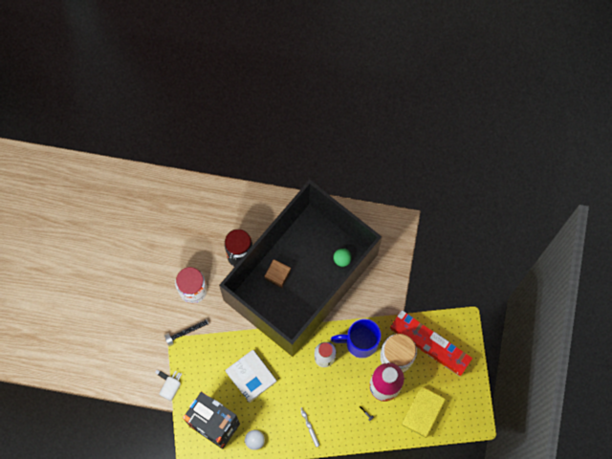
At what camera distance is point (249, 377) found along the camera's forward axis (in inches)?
113.40

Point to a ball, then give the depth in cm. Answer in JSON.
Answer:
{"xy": [254, 440], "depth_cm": 283.3}

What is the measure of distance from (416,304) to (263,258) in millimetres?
880

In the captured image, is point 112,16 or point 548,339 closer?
point 548,339

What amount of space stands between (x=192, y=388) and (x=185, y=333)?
0.12 meters

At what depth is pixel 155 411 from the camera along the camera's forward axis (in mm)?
3663

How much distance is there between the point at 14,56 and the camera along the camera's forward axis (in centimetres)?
392.2

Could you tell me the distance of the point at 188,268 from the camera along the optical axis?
2.86 metres

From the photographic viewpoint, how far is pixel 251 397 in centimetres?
287.0

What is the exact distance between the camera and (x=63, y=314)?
9.658 ft

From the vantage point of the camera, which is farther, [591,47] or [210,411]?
[591,47]

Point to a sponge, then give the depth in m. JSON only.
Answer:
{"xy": [424, 411], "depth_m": 2.865}

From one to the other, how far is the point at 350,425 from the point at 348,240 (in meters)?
0.41

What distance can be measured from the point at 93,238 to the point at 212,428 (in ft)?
1.83

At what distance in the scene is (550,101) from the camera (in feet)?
12.77

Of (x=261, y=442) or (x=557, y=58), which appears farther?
(x=557, y=58)

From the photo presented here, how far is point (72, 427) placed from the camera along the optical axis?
11.979 feet

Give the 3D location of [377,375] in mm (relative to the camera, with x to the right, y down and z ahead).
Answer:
(149, 305, 2774)

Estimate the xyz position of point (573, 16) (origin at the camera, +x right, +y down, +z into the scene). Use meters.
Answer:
(0.797, -0.635, 3.960)
